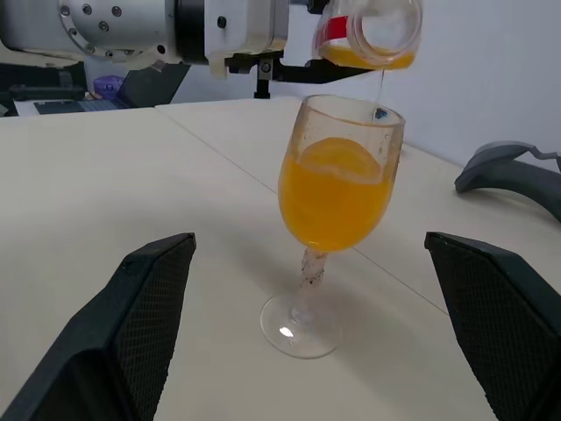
If you read the image row by row starting at the top edge, which of the drink or the bottle near <361, 34> comes up first?
(1) the bottle
(2) the drink
Answer: 1
In pixel coordinates with the origin at the top-left and y increasing downward, which has the larger y value: the drink or the bottle near <361, 34>?
(1) the drink
(2) the bottle
Answer: 1
